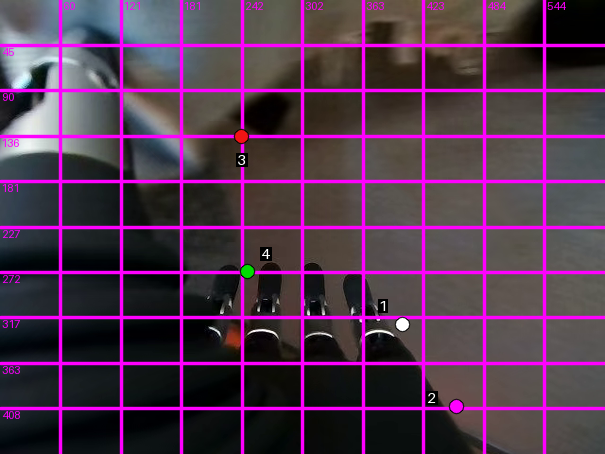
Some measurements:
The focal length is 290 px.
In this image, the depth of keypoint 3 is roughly 19.9 inches.
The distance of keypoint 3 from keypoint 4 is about 12.3 inches.
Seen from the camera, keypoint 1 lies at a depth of 20.2 inches.
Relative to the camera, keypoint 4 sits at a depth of 26.3 inches.
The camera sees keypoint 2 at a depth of 21.3 inches.
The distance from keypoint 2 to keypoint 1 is 7.4 inches.
